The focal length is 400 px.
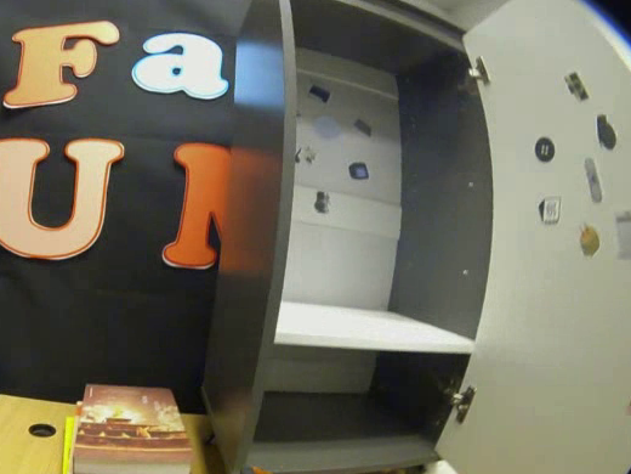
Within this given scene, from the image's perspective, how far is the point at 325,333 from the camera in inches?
17.34

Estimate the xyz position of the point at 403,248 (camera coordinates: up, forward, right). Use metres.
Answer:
(-0.020, 0.811, 0.189)

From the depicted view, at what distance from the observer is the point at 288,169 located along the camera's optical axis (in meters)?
0.443

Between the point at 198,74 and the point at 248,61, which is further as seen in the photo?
the point at 198,74

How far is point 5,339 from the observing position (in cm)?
63.6

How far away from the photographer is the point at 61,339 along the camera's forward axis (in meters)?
0.680

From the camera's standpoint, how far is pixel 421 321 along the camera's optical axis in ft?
2.341

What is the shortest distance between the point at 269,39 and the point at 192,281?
1.858 feet

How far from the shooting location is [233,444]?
43.8 cm

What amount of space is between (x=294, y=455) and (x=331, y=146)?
0.633 m

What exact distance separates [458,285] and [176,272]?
565 mm

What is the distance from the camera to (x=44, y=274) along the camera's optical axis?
2.203ft

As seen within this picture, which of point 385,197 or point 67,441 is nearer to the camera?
point 67,441

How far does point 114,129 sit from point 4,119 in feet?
0.887

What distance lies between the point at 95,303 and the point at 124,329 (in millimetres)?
94

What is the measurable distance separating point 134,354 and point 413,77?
0.965 meters

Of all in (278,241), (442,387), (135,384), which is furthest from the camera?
(135,384)

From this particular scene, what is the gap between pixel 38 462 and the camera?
0.410m

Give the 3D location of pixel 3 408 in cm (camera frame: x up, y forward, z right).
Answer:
(-41.0, 53.7, -63.0)

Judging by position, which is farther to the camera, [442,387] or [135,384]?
[135,384]

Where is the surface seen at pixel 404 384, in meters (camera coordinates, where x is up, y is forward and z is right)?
(-0.304, 0.708, 0.198)

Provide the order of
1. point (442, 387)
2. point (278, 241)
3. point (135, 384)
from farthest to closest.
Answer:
1. point (135, 384)
2. point (442, 387)
3. point (278, 241)

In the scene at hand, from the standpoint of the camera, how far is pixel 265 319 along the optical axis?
1.428 feet
